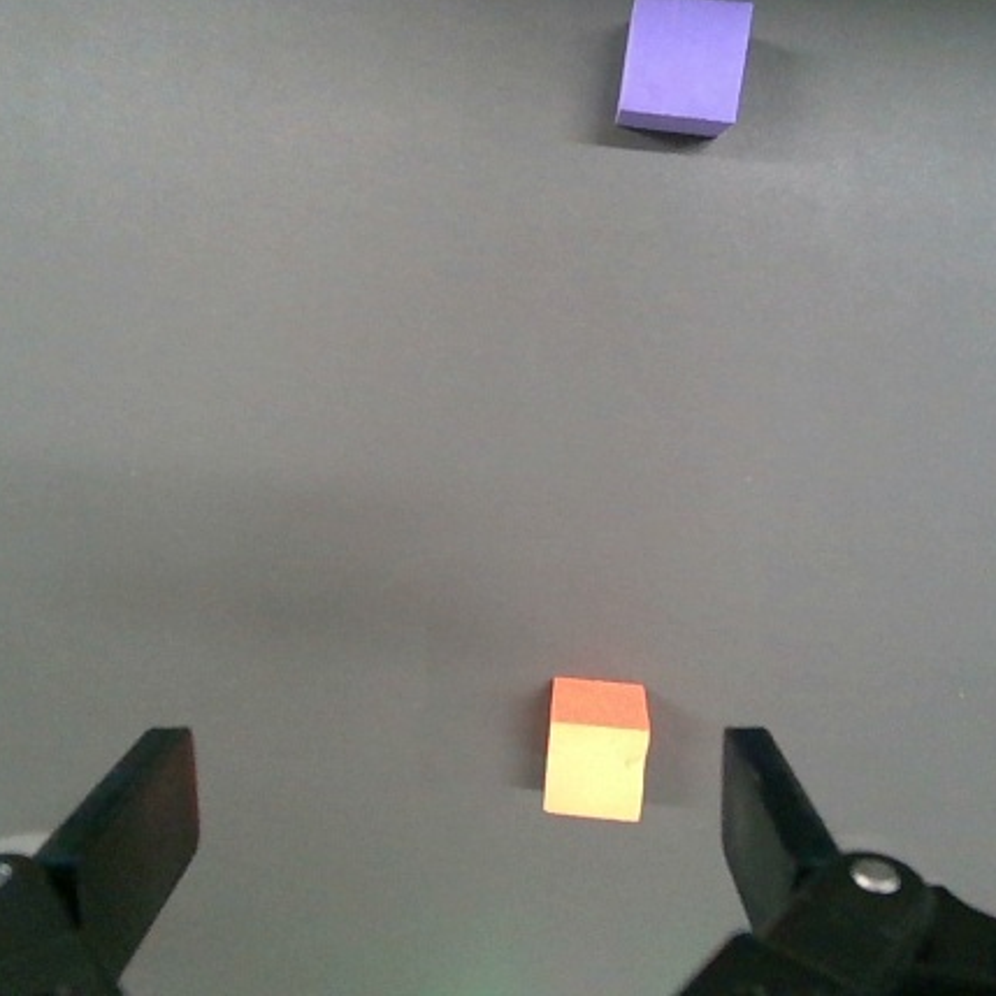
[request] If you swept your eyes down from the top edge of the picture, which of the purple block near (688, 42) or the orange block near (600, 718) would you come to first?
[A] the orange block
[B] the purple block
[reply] B
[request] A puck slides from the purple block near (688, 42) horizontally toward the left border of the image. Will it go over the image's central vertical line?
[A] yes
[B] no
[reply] A
